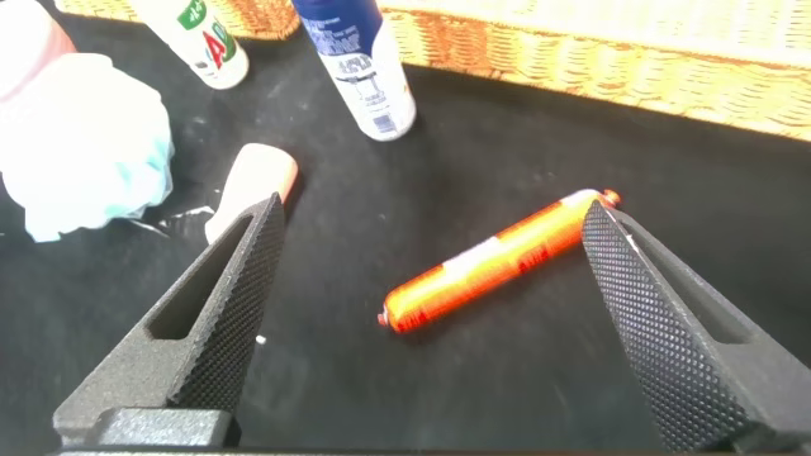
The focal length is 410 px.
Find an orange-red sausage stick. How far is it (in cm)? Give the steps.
Position in the image: (494, 259)
Endpoints: (385, 320), (616, 196)
Apparent span = √((616 - 385)² + (320 - 196)²) = 262 px
True span ≈ 17.7 cm
Depth = focal length · true span / apparent span = 410 · 17.7 / 262 = 27.7 cm
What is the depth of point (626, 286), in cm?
10.2
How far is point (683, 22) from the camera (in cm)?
31.2
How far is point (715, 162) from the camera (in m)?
0.276
